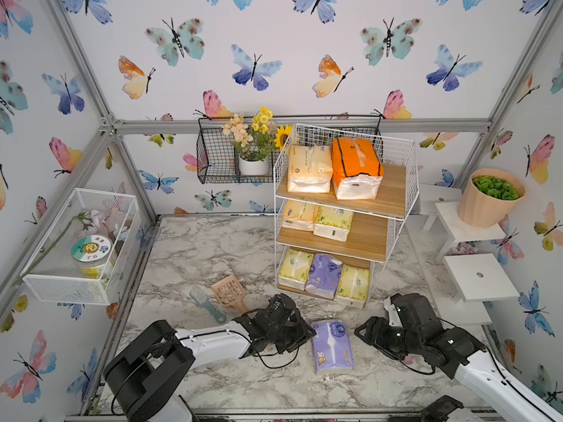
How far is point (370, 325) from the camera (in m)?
0.723
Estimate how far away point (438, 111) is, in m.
0.942
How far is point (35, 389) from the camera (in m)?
0.696
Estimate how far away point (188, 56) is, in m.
0.822
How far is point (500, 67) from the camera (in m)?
0.844
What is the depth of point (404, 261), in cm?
109.7
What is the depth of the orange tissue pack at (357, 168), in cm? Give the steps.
Real size ≈ 11.6 cm
Edge pixels: (330, 168), (384, 168)
Apparent size = 384 − 330 = 54 px
Focal length ≈ 310 px
Distance from the camera = focal length × real size ÷ apparent size = 310 × 11.6 ÷ 54 = 66.6 cm
